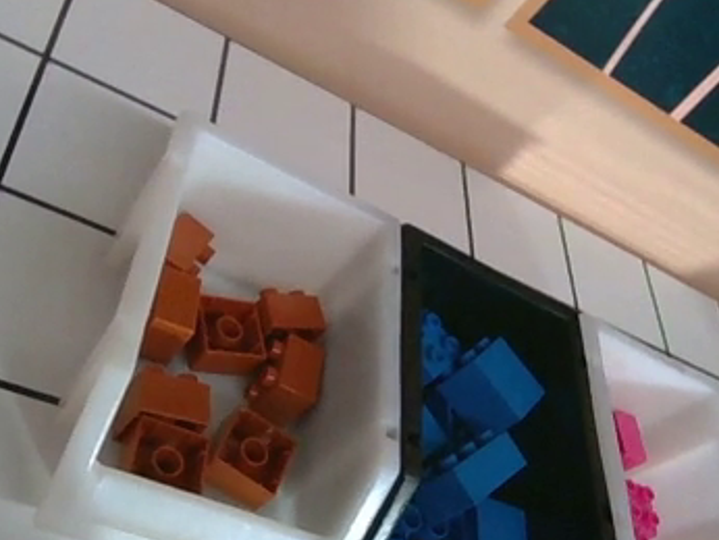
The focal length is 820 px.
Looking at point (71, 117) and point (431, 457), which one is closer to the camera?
point (431, 457)

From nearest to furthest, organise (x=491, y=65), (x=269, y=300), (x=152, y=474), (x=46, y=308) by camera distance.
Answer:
1. (x=152, y=474)
2. (x=46, y=308)
3. (x=269, y=300)
4. (x=491, y=65)

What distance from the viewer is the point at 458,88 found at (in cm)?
59.7

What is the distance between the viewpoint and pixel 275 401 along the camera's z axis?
1.226ft

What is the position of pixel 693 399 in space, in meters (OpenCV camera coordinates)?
(0.201, 0.079, 0.500)

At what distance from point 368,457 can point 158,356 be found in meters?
0.108

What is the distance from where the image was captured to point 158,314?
35.2cm

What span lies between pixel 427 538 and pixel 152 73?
1.006 ft

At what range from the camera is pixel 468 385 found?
16.65 inches

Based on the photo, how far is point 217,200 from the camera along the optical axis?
1.284ft

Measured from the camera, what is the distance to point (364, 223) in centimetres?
40.1

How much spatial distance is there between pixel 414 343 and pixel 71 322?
0.154 metres

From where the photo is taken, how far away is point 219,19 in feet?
1.811

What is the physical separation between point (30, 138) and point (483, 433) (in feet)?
0.902

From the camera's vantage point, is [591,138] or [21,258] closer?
[21,258]

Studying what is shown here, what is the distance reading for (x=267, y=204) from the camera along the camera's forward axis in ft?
1.291

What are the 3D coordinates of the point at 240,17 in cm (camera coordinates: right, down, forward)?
(-8.0, -16.7, 55.2)

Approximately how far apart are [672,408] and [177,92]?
1.165 ft

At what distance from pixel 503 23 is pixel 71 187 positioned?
12.15 inches

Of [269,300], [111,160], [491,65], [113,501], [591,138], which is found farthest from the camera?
[591,138]

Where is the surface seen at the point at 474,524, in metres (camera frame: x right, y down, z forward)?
(0.055, 0.122, 0.390)

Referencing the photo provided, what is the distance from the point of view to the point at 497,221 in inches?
24.37

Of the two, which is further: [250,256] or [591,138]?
[591,138]
